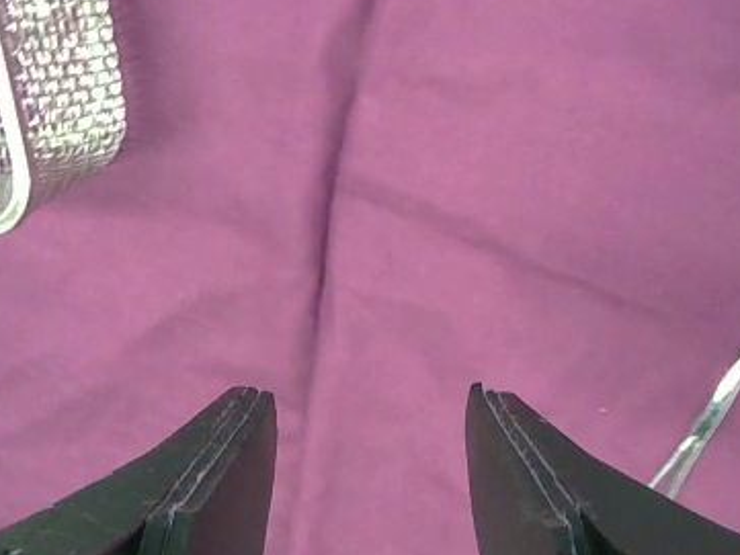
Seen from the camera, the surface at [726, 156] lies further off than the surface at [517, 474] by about 13.9 cm.
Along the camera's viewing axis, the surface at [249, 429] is 12.4 cm out.
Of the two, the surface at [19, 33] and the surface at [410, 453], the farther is the surface at [410, 453].
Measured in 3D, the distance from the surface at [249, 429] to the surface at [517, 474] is 4.4 cm.
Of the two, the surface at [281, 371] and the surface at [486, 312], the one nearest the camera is the surface at [486, 312].
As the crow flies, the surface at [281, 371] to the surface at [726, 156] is 18.9 cm.
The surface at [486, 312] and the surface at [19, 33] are 18.5 cm apart.
